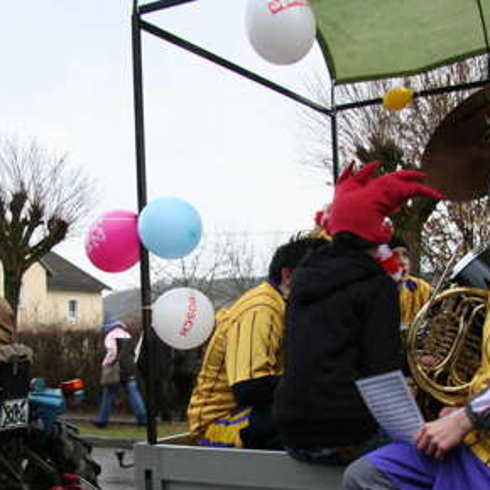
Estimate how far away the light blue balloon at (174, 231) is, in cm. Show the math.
Endpoints: (137, 227), (202, 227)
Real span ≈ 29.9 cm
Span in the image = 202 - 137 = 65 px
Focal length ≈ 820 px
Depth = focal length × real span / span in the image = 820 × 29.9 / 65 = 377.2 cm
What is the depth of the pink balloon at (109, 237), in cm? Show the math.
Endpoints: (113, 209), (113, 274)
Real span ≈ 31.4 cm
Span in the image = 274 - 209 = 65 px
Depth = focal length × real span / span in the image = 820 × 31.4 / 65 = 396.1 cm
